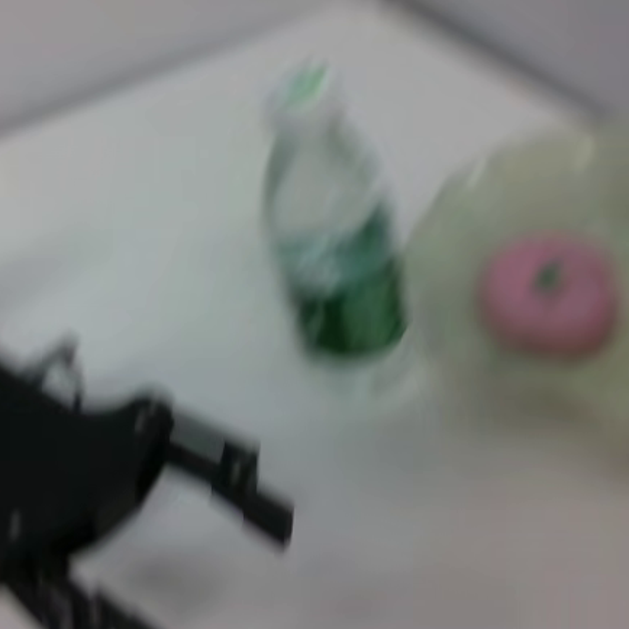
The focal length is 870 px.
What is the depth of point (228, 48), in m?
0.782
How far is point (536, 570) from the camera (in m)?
0.363
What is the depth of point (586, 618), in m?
0.344
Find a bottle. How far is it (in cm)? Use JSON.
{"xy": [329, 210], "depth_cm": 38.2}
